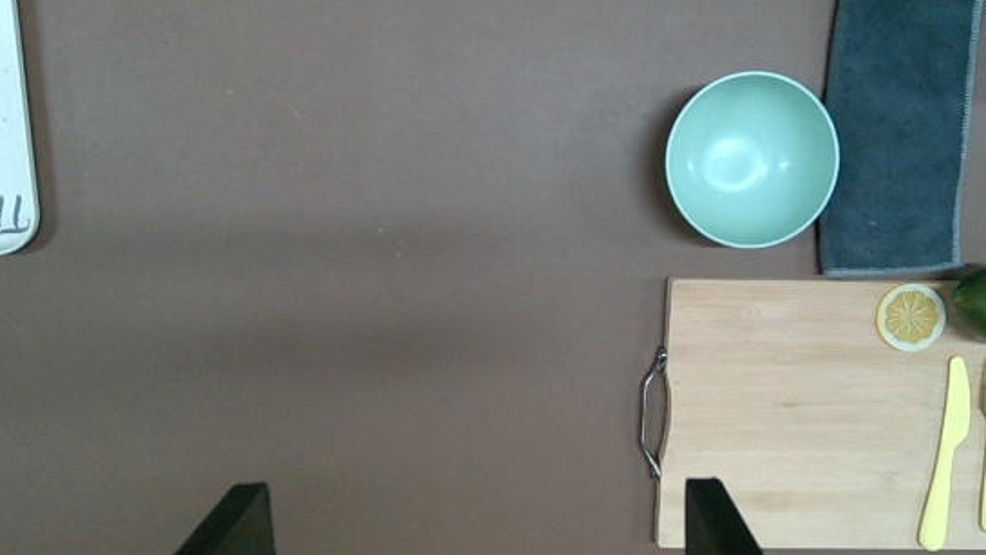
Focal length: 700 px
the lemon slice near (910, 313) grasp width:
6 centimeters
